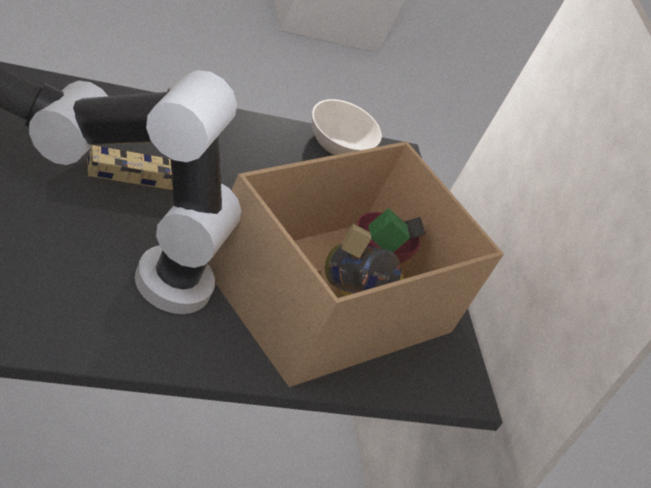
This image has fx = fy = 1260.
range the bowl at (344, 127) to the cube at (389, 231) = 0.55 metres
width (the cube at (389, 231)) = 0.06 metres
